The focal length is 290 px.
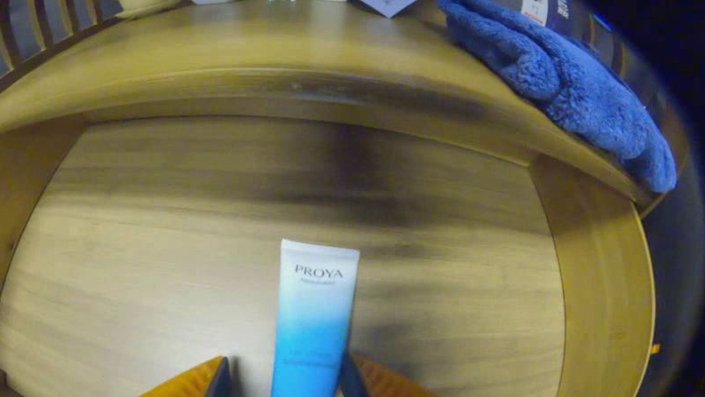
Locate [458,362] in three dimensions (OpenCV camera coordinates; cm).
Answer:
(7.6, 11.3, 15.0)

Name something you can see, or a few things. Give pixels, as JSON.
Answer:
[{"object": "blue towel", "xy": [557, 76]}]

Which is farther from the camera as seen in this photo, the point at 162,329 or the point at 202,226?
the point at 202,226

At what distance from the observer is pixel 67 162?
0.18m

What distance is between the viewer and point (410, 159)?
0.24 meters

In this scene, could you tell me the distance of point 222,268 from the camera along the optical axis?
0.16m

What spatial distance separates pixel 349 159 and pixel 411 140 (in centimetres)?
6.7

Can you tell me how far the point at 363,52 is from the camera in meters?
0.13

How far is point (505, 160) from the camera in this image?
0.28 m

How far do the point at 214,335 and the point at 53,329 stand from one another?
0.417ft

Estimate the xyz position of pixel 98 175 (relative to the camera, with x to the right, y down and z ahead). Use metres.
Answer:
(-0.209, -0.036, 0.177)

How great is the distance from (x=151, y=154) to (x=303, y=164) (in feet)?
0.42

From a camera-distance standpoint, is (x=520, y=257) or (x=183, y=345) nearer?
(x=183, y=345)

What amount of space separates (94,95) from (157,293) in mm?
136

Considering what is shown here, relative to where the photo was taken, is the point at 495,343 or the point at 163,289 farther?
the point at 495,343

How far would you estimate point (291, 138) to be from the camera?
0.23m

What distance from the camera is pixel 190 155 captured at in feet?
0.68

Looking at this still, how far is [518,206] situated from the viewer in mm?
241
